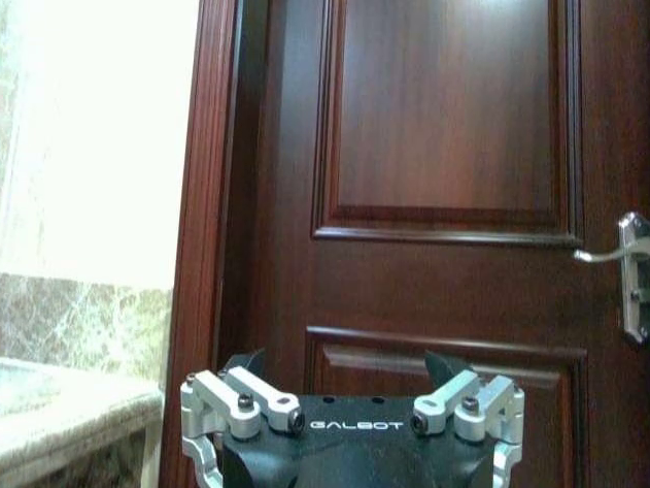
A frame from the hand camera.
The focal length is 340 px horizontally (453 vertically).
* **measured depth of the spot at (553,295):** 52 cm
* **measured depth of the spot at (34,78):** 67 cm
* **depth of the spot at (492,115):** 57 cm
